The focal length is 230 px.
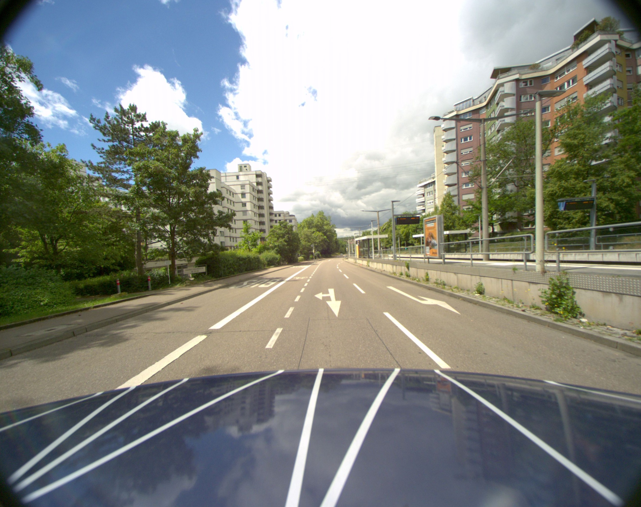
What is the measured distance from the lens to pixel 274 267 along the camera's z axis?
100ft

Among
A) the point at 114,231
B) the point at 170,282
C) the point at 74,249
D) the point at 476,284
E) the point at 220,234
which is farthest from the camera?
the point at 220,234

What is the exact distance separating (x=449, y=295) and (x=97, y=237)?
26.1 metres

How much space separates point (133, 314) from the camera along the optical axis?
687 centimetres

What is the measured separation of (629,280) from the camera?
443 centimetres

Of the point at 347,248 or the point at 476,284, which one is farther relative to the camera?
the point at 347,248

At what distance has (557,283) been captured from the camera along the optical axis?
4646 millimetres

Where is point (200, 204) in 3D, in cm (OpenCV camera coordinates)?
(-803, -343, 1490)

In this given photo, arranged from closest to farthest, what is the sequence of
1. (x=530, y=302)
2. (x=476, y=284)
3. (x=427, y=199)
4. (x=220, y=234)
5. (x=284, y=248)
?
(x=530, y=302) → (x=476, y=284) → (x=284, y=248) → (x=220, y=234) → (x=427, y=199)

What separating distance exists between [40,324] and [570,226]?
109 feet

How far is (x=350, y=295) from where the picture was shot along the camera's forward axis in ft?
30.3

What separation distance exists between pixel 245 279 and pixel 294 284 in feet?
16.0

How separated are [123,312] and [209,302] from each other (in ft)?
8.49

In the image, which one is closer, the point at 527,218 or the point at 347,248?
the point at 527,218

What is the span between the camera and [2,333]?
204 inches

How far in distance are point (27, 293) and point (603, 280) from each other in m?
15.8

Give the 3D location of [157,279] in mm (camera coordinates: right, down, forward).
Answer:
(-9792, 1402, 13392)

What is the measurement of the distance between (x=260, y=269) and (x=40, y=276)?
18.1 meters

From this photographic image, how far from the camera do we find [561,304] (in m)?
4.60

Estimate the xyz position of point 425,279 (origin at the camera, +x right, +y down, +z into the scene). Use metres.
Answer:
(4.96, 1.14, 10.78)

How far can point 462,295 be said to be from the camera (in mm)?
7649

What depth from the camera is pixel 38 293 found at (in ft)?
25.2

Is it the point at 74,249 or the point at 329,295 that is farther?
the point at 74,249
